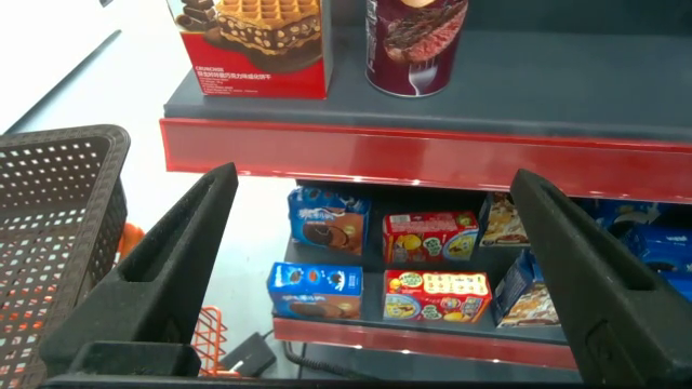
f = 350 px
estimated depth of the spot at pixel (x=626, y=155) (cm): 23
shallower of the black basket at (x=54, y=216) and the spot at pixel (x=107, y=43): black basket at (x=54, y=216)
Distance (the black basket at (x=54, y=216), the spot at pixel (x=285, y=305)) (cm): 30
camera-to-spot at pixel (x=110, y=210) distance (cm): 28
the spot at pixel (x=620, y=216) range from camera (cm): 52
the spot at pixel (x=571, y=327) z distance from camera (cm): 9
